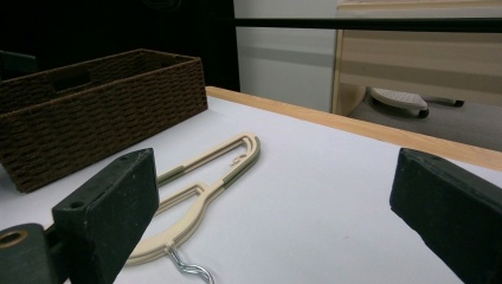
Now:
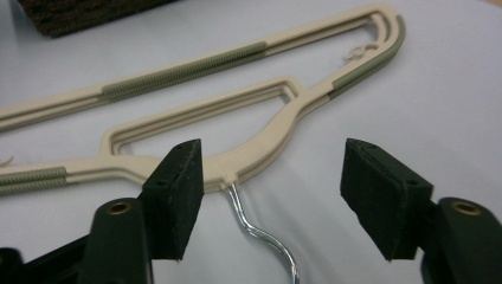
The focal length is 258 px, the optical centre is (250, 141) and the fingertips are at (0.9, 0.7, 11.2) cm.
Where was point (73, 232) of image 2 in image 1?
out of view
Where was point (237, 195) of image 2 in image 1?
[175, 252]
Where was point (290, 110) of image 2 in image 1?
[200, 199]
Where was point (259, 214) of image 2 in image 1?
[191, 262]
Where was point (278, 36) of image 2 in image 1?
[190, 160]
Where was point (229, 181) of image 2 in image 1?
[168, 245]
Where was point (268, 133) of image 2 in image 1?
[189, 214]
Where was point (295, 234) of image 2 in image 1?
[216, 267]
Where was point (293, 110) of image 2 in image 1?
[202, 199]
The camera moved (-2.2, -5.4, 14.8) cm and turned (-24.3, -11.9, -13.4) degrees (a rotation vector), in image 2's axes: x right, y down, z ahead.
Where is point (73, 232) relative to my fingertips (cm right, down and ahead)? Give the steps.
Same point in image 1: out of view, so can't triangulate
Estimated depth ≈ 16.0 cm
Right of the camera = (x - centre x) * depth / focal length = (73 - 250) * 16.0 / 258 = -11.0 cm
Down from the camera = (y - centre y) * depth / focal length = (232 - 141) * 16.0 / 258 = 5.6 cm
Offset = (right, down, depth) - fingertips = (-11.0, 5.6, 16.0) - (0.9, 0.7, 11.2) = (-11.9, 4.9, 4.8) cm
Would the fingertips close on that exact spot? no
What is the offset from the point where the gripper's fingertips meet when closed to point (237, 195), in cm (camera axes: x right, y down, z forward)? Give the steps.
Same point in image 1: (175, 252)
Lens distortion: small
Without the rotation = (175, 252) rotated by (24.3, 11.9, 13.4) degrees = (225, 123)
Disparity in y = 123 - 195 = -72 px
Pixels from centre = 123 - 141 = -18 px
Depth = (focal length * move down - pixels from centre * move ahead) / disparity = (258 * (-5.4) - (-18) * 14.8) / (-72) = (-1393.2 - (-266.4)) / (-72) = -1126.8 / (-72) = 15.6 cm
Right of the camera = (x - centre x) * depth / focal length = (237 - 250) * 15.6 / 258 = -0.8 cm
Down from the camera = (y - centre y) * depth / focal length = (195 - 141) * 15.6 / 258 = 3.3 cm
Offset = (right, down, depth) - fingertips = (-0.8, 3.3, 15.6) - (0.9, 0.7, 11.2) = (-1.7, 2.6, 4.4) cm
Would the fingertips close on that exact spot? no
